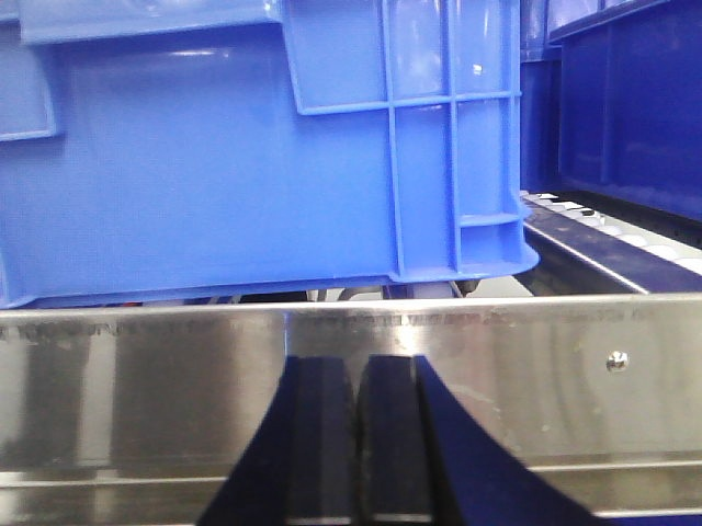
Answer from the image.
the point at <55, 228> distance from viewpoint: 25.5 cm
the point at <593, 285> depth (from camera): 23.9 cm
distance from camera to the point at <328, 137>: 24.4 cm
